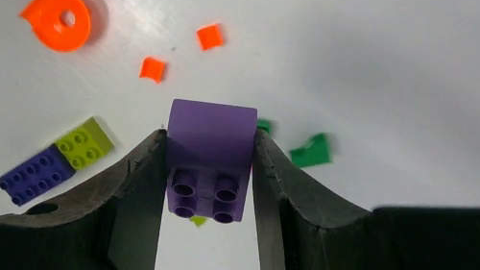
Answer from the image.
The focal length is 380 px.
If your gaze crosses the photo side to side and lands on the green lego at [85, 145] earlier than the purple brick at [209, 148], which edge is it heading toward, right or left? right
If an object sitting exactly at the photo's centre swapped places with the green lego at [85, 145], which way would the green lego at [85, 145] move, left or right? right
